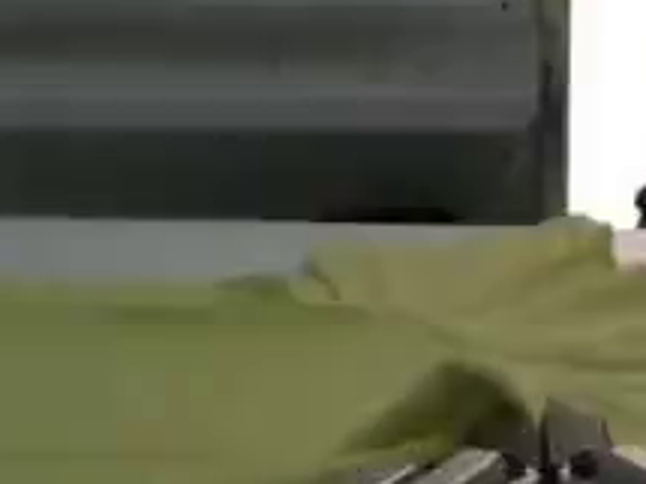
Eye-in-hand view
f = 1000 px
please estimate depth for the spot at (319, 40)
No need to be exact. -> 4 feet
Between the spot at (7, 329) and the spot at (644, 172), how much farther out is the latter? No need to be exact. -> 3 feet
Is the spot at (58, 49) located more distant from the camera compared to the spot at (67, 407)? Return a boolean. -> true
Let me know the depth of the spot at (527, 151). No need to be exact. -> 4 feet
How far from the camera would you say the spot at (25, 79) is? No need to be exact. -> 4 feet
